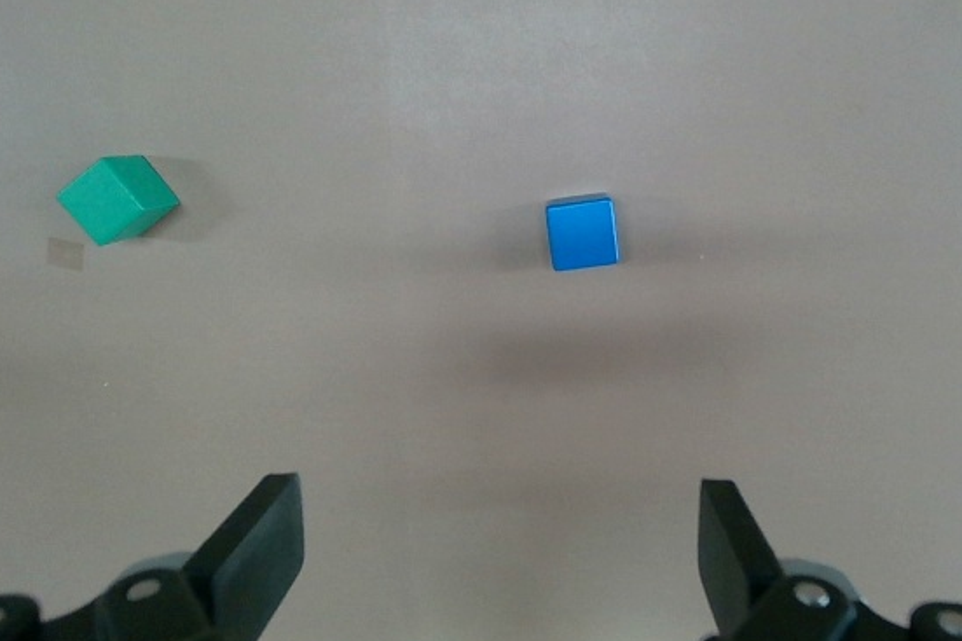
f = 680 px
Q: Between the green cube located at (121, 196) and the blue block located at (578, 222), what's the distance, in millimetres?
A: roughly 339 millimetres
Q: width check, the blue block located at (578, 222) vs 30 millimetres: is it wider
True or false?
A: true
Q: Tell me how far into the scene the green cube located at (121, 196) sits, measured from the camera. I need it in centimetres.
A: roughly 49.5 centimetres
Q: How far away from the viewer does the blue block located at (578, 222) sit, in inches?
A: roughly 19.7 inches
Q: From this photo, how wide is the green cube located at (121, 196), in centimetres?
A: roughly 6.7 centimetres
